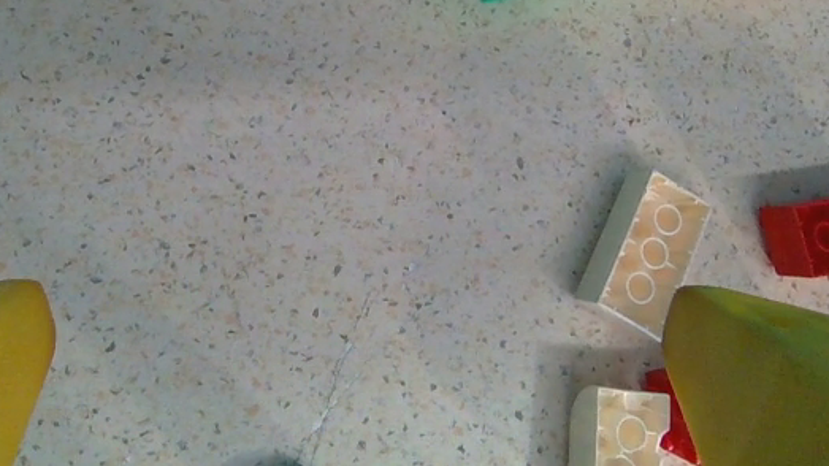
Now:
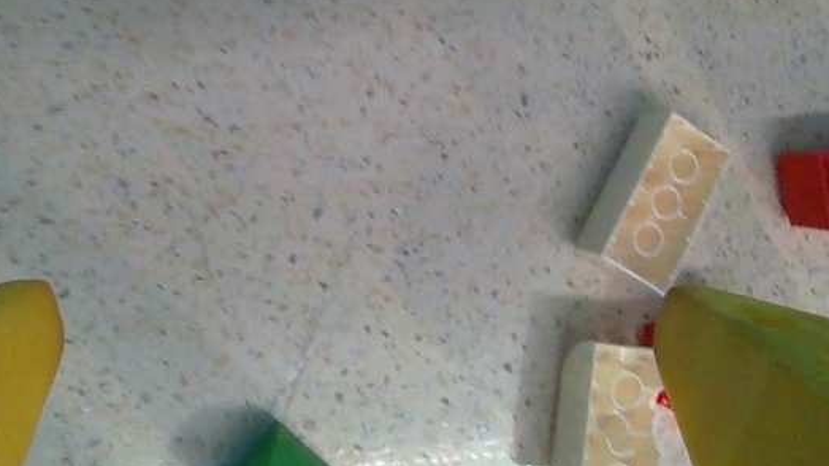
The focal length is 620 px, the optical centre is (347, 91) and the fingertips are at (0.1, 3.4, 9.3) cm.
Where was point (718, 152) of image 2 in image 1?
[699, 206]
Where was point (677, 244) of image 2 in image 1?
[668, 292]
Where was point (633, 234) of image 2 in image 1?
[627, 283]
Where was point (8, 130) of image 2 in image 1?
[65, 199]
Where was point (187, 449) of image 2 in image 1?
out of view
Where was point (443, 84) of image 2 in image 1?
[446, 151]
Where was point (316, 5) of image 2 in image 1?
[331, 84]
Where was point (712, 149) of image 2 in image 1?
[693, 203]
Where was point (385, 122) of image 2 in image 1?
[396, 186]
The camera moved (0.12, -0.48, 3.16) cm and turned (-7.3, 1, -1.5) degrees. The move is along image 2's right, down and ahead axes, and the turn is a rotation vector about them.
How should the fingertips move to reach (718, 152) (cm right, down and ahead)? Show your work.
In image 1: (699, 206)
Lens distortion: small
Without the rotation = (699, 206) rotated by (7.3, -1, 1.5) degrees = (677, 134)
Shift in x = 677 - 718 = -41 px
Pixels from centre = 677 - 347 = 330 px
Depth = (focal length * move right - pixels from centre * move ahead) / shift = (620 * 0.12 - 330 * 3.16) / (-41) = (74.4 - 1042.8) / (-41) = -968.4 / (-41) = 23.6 cm
Right of the camera ≈ 14.3 cm
Down from the camera ≈ 2.4 cm
Offset = (right, down, depth) - fingertips = (14.3, 2.4, 23.6) - (0.1, 3.4, 9.3) = (14.2, -1.0, 14.3) cm
Is that point where the fingertips would close? no
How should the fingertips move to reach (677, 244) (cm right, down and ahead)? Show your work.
In image 1: (668, 292)
Lens distortion: small
Without the rotation = (668, 292) rotated by (7.3, -1, 1.5) degrees = (640, 214)
Shift in x = 640 - 677 = -37 px
Pixels from centre = 640 - 347 = 293 px
Depth = (focal length * move right - pixels from centre * move ahead) / shift = (620 * 0.12 - 293 * 3.16) / (-37) = (74.4 - 925.88) / (-37) = -851.48 / (-37) = 23.0 cm
Right of the camera ≈ 12.4 cm
Down from the camera ≈ 5.8 cm
Offset = (right, down, depth) - fingertips = (12.4, 5.8, 23.0) - (0.1, 3.4, 9.3) = (12.3, 2.4, 13.7) cm
Is that point where the fingertips would close? no
